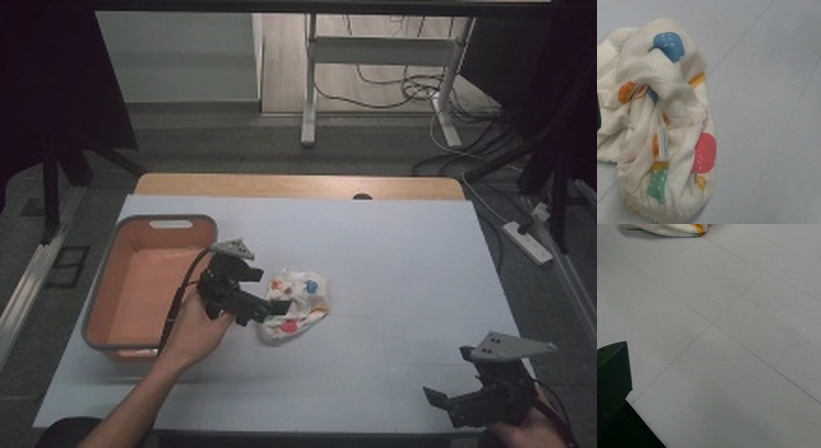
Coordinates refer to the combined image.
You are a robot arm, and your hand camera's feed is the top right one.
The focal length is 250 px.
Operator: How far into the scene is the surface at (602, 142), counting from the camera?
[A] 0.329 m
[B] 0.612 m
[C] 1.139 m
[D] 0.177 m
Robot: D
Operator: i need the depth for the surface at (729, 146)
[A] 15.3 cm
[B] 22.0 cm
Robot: B
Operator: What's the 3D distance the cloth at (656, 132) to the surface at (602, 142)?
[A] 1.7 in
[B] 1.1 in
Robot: A
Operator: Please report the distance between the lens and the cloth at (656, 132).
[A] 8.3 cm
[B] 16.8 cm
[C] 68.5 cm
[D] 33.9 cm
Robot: B
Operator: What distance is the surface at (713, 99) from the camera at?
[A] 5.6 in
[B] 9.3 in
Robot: B
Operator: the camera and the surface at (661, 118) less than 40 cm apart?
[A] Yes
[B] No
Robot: A
